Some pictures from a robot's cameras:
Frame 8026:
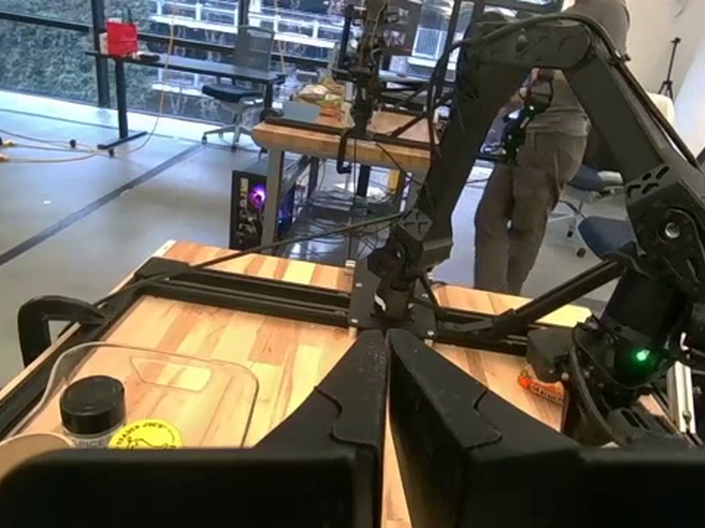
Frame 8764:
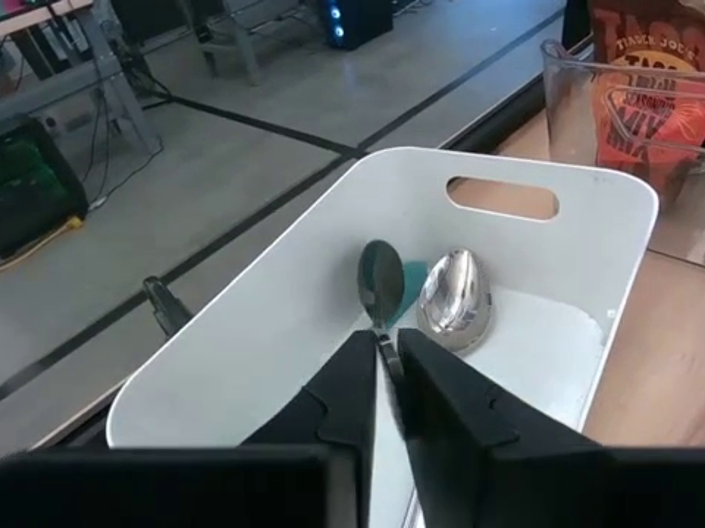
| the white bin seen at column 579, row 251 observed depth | 22.6 cm |
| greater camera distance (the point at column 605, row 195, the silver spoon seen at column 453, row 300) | The silver spoon seen at column 453, row 300 |
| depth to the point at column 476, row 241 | 25.9 cm |
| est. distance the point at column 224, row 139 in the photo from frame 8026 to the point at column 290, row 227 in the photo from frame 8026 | 269.4 cm |
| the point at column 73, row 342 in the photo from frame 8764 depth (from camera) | 161.9 cm |
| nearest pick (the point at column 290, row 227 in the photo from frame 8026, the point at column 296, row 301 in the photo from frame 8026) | The point at column 296, row 301 in the photo from frame 8026 |
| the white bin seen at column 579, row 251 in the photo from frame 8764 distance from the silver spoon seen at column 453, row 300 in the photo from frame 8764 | 6.4 cm |
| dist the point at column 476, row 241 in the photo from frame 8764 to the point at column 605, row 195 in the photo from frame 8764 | 7.1 cm |
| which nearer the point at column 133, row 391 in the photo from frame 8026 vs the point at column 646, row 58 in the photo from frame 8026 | The point at column 133, row 391 in the photo from frame 8026 |
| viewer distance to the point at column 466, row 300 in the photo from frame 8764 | 24.3 cm |
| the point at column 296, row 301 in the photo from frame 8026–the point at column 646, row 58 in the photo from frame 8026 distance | 492.4 cm |
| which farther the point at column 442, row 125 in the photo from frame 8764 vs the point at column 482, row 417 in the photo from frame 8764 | The point at column 442, row 125 in the photo from frame 8764 |
